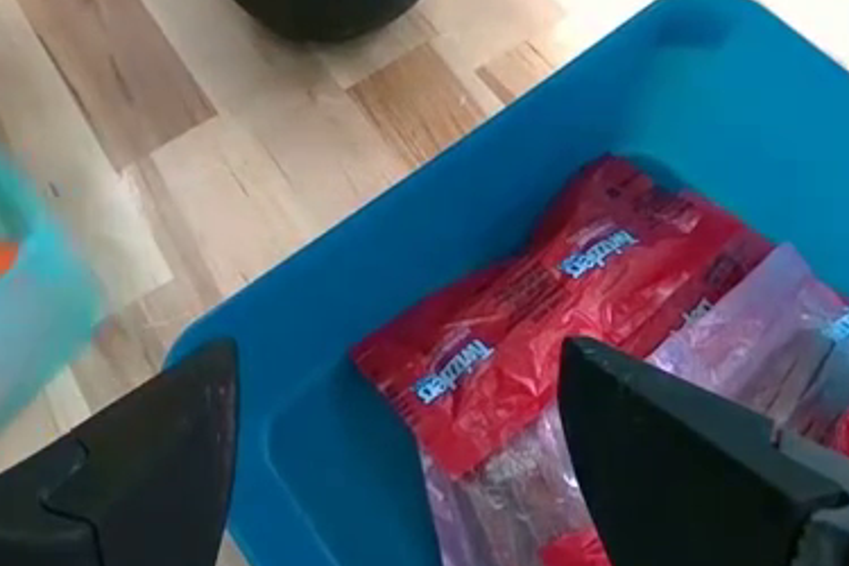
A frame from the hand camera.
Input: What planar nudge makes the fingers point straight at the blue bin @ (705,93)?
a. left by 9.6 cm / up by 2.1 cm
b. right by 9.6 cm / up by 2.1 cm
c. left by 9.6 cm / down by 2.1 cm
d. right by 9.6 cm / down by 2.1 cm
Output: b. right by 9.6 cm / up by 2.1 cm
Input: Project the fingertip-to-blue bin @ (705,93) vector onto the approach axis: how long is it?
a. 4.3 cm
b. 7.3 cm
c. 12.2 cm
Output: c. 12.2 cm
